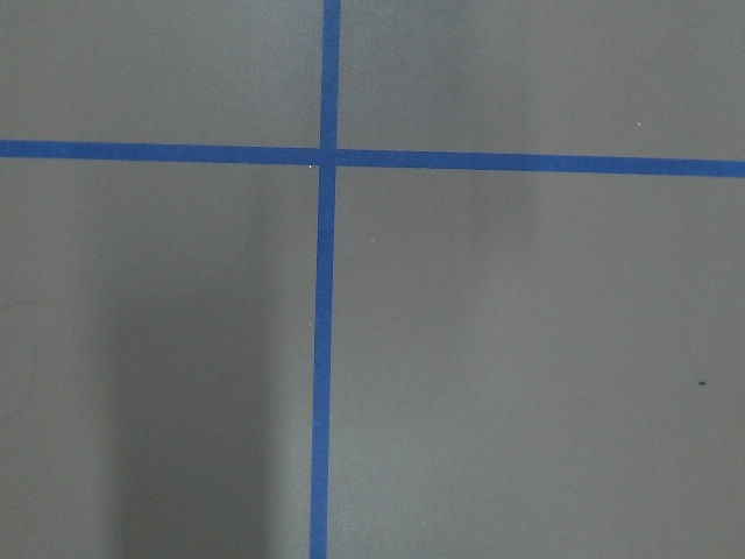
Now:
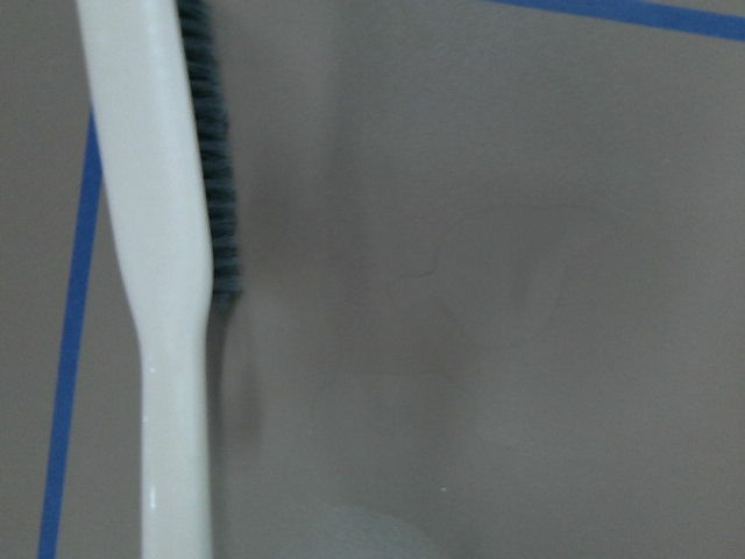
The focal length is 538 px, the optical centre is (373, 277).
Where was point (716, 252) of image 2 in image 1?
[144, 319]
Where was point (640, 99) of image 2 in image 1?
[62, 213]
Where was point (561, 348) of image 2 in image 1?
[41, 415]
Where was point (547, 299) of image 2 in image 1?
[22, 378]
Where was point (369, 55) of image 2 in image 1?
out of view
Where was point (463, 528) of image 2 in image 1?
out of view
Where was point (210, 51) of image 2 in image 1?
out of view
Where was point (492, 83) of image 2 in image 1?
out of view
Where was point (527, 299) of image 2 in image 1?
[7, 381]
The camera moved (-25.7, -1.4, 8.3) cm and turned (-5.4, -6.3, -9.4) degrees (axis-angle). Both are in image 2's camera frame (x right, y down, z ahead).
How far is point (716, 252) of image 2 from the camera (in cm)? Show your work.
Same point in image 1: (144, 319)
Lens distortion: small
Corrected for the turn = (144, 319) rotated by (5.4, 6.3, 9.4) degrees = (211, 236)
Shift in x = 211 − 716 = -505 px
Pixels from centre = 211 − 373 = -162 px
Depth = (focal length × move right − pixels from centre × move ahead) / shift = (538 × (-25.7) − (-162) × 8.3) / (-505) = (-13826.6 − (-1344.6)) / (-505) = -12482 / (-505) = 24.7 cm
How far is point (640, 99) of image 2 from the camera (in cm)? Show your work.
Same point in image 1: (62, 213)
Lens distortion: small
Corrected for the turn = (62, 213) rotated by (5.4, 6.3, 9.4) degrees = (149, 122)
Shift in x = 149 − 640 = -491 px
Pixels from centre = 149 − 373 = -224 px
Depth = (focal length × move right − pixels from centre × move ahead) / shift = (538 × (-25.7) − (-224) × 8.3) / (-491) = (-13826.6 − (-1859.2)) / (-491) = -11967.4 / (-491) = 24.4 cm
